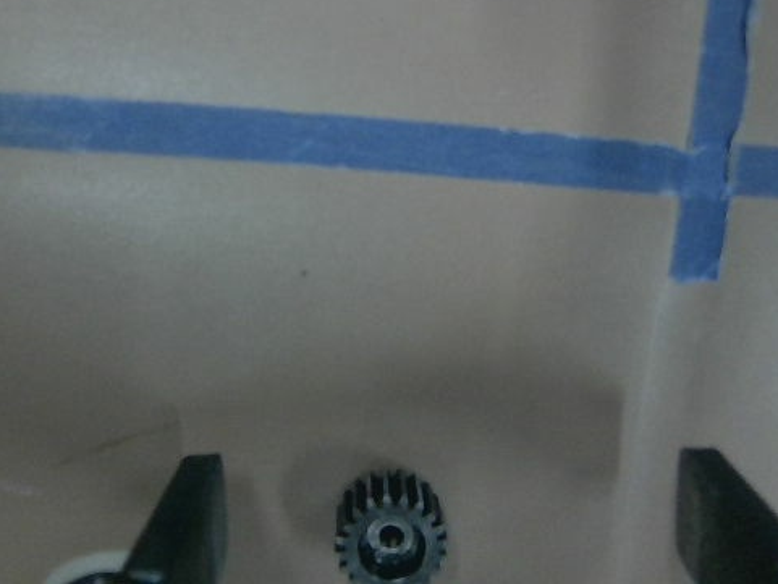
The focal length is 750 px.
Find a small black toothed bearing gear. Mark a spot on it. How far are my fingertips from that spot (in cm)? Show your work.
Where the fingertips would meet: at (445, 467), depth ≈ 16.0 cm
Small black toothed bearing gear: at (392, 534), depth ≈ 14.8 cm
Forward = object depth − fingertip depth = 14.8 − 16.0 = -1.2 cm
Right of the fingertips ≈ -1.2 cm
Down from the fingertips ≈ 0.9 cm
Total distance = √(forward² + right² + down²) = √((-1.2)² + (-1.2)² + 0.9²) = 1.9 cm
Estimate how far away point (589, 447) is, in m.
0.15
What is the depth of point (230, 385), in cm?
14.9
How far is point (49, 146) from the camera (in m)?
0.14
